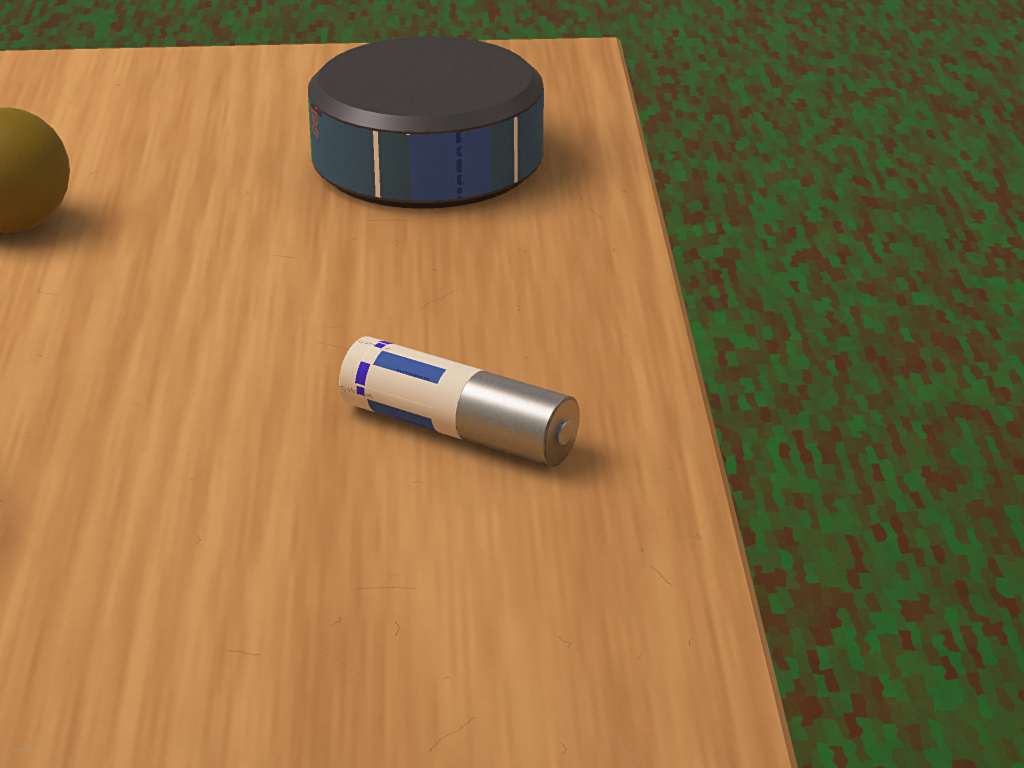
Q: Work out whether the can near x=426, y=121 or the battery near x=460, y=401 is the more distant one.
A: The can.
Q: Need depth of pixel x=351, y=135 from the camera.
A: About 765 mm.
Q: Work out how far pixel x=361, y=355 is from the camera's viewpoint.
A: About 642 mm.
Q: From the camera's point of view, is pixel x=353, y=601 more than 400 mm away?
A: Yes.
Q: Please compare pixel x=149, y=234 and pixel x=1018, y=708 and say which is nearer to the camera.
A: Pixel x=149, y=234.
